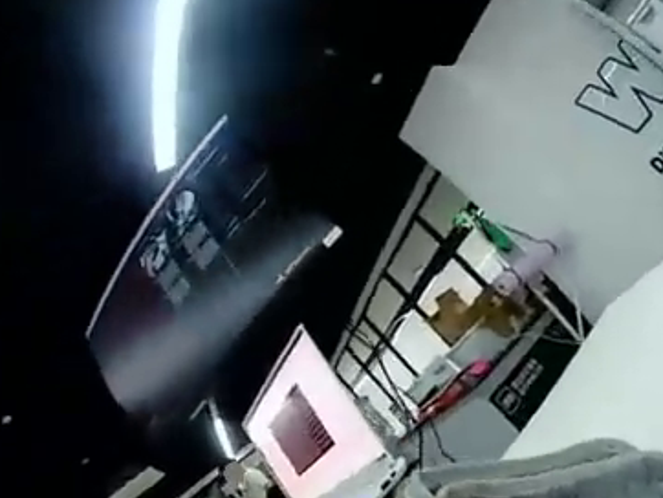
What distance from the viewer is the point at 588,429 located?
1.182 feet

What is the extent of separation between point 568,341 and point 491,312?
1.912 ft

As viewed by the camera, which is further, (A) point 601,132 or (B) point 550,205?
(B) point 550,205

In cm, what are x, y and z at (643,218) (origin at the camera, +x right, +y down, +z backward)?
(190.8, -29.7, -183.0)

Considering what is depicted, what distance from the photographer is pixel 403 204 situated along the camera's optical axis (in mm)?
4054

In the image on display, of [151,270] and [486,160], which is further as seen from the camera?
[486,160]

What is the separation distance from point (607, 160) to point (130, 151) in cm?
287.5

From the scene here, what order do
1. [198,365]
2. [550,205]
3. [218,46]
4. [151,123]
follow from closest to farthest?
[198,365]
[151,123]
[218,46]
[550,205]

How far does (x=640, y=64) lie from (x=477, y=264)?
2.44 m

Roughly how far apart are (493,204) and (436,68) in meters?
1.17

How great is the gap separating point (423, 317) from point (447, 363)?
1.83 meters

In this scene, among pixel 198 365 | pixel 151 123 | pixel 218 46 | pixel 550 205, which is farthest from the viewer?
pixel 550 205

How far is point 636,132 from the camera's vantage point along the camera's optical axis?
175.6 centimetres

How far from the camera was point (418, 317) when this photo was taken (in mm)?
4547

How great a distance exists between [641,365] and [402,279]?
4.17m

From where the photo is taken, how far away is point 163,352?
26.08 inches

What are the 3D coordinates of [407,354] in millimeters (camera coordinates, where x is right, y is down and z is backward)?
(1001, 1402, -4906)

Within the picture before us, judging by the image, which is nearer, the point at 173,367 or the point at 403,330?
the point at 173,367

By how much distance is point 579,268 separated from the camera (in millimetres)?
2213

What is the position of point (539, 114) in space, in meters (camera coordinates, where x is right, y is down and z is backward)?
(1.328, -0.985, -2.228)

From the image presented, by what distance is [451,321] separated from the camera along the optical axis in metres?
2.66

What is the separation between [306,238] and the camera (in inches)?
22.59

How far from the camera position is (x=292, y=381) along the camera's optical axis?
58.4 cm
